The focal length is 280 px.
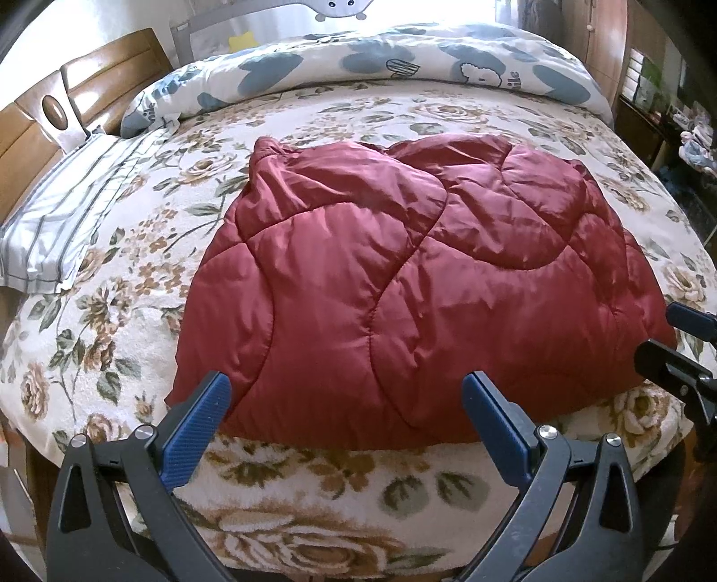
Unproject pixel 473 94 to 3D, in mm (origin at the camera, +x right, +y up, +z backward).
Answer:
(374, 576, -583)

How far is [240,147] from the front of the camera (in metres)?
0.507

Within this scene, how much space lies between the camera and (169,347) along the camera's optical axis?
26.8cm

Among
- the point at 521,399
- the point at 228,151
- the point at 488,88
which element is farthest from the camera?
the point at 488,88

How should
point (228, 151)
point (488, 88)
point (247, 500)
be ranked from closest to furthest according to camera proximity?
point (247, 500), point (228, 151), point (488, 88)

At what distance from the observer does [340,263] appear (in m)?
0.178

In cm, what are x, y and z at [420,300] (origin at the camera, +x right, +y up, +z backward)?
(4.6, -0.4, -16.3)

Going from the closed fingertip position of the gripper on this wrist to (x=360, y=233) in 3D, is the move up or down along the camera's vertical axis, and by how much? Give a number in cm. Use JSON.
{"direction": "up", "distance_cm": 7.6}

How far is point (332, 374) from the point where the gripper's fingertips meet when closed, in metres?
0.023

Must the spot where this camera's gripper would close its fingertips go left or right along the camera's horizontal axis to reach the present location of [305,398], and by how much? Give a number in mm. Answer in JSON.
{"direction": "left", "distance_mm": 22}

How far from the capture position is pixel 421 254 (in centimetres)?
18.1

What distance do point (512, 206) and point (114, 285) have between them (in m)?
0.541

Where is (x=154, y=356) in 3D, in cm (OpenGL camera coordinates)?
(-22.3, -7.4, -26.3)

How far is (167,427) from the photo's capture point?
66mm

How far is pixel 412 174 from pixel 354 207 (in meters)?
0.070

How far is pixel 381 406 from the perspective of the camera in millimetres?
146

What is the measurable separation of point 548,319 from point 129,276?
0.520 meters

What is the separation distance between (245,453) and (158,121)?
1.076 meters

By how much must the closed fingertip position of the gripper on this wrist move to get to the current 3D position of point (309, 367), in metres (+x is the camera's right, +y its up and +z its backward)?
(-0.020, -0.007, -0.022)

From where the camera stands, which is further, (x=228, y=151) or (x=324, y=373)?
(x=228, y=151)

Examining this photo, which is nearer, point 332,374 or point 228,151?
point 332,374

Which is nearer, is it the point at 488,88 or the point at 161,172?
the point at 161,172

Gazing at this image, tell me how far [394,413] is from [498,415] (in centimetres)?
7.9

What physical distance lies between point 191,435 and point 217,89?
100.8 centimetres

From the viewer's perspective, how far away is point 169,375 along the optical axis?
0.813 feet

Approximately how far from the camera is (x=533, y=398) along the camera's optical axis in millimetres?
137

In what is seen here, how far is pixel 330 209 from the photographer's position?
0.690ft
